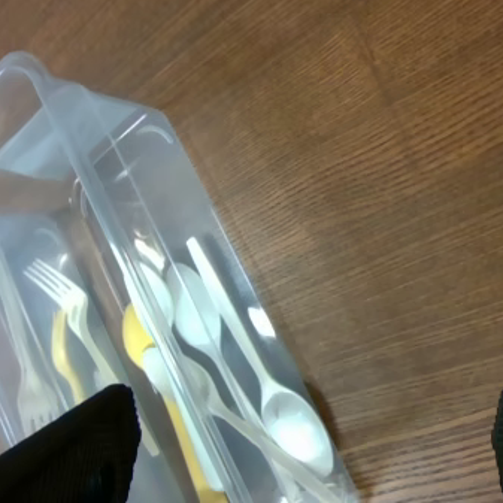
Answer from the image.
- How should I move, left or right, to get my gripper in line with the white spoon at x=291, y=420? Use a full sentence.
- For alignment with the white spoon at x=291, y=420, the direction of travel is left.
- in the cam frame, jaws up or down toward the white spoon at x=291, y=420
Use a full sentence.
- Going by the hand-eye camera, the hand must shift toward the white spoon at x=291, y=420 down.
